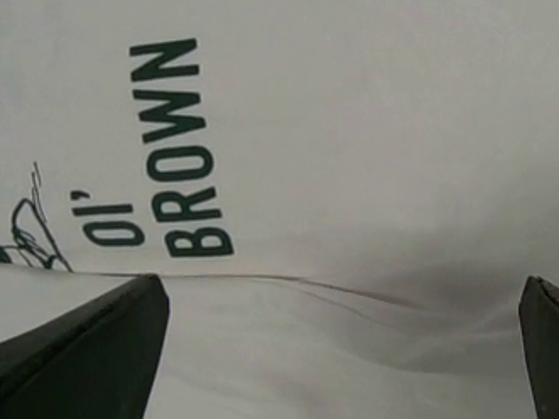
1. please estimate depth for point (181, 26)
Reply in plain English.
Approximately 0.262 m.
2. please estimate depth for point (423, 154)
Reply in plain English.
Approximately 0.236 m.
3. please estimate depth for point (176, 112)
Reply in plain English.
Approximately 0.271 m.
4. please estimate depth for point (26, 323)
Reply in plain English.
Approximately 0.326 m.
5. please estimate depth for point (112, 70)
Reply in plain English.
Approximately 0.278 m.
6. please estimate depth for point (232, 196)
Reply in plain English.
Approximately 0.270 m.
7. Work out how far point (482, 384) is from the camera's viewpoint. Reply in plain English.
The depth is 0.247 m.
